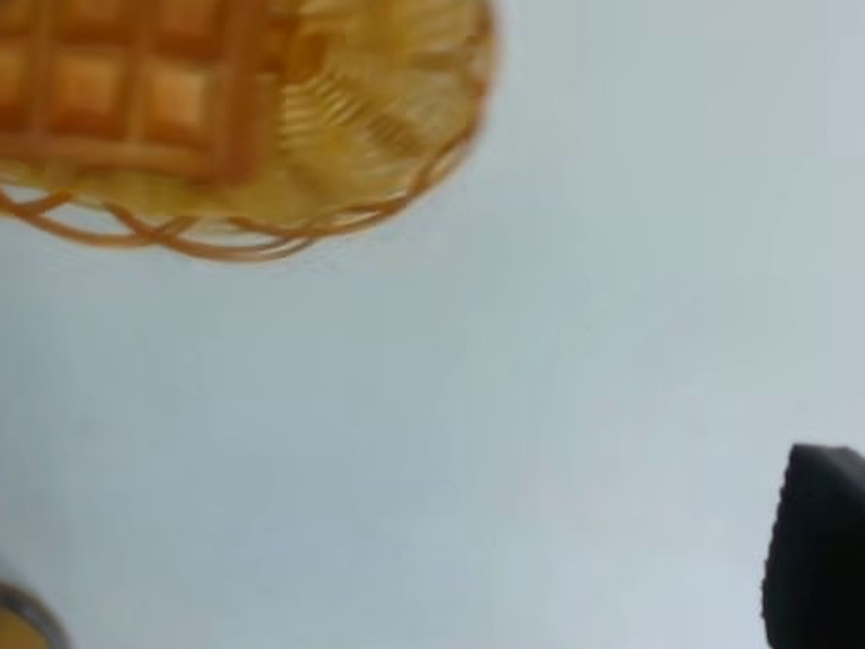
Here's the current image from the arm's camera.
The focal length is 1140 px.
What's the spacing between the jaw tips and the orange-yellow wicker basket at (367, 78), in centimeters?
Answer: About 21.0 centimeters.
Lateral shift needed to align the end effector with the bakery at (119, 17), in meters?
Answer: Something like 0.052 meters to the left.
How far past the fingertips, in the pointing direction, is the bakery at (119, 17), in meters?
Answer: 0.174 meters ahead.
